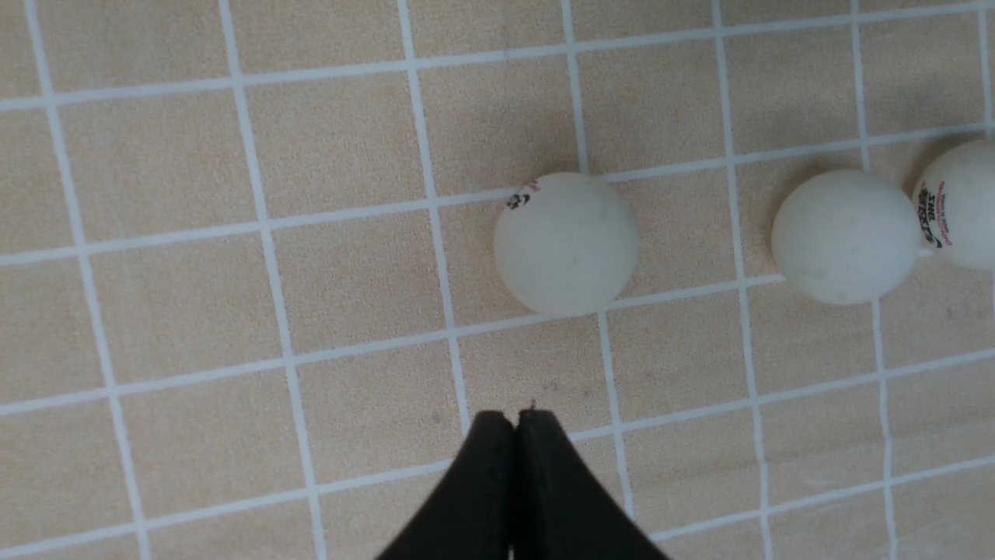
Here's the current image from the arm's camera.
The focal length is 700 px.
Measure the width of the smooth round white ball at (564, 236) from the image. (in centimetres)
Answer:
3.8 cm
